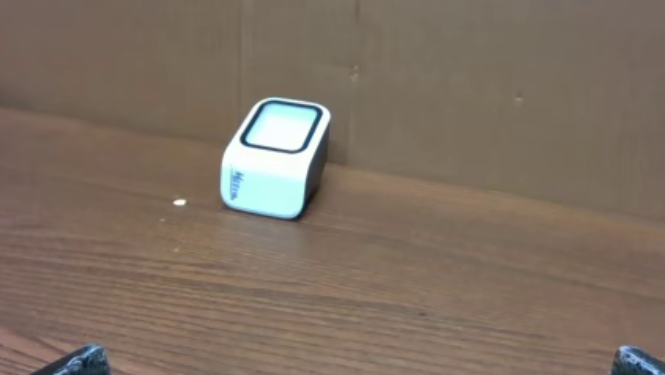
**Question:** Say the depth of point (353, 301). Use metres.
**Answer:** 0.411m or so.

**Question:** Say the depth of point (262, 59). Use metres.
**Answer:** 0.646m or so.

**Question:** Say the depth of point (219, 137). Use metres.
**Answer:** 0.709m or so.

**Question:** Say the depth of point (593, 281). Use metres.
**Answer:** 0.457m or so.

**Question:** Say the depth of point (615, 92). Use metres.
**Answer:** 0.542m or so.

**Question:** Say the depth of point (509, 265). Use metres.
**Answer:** 0.474m or so.

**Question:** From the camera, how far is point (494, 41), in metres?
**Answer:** Looks like 0.559m.

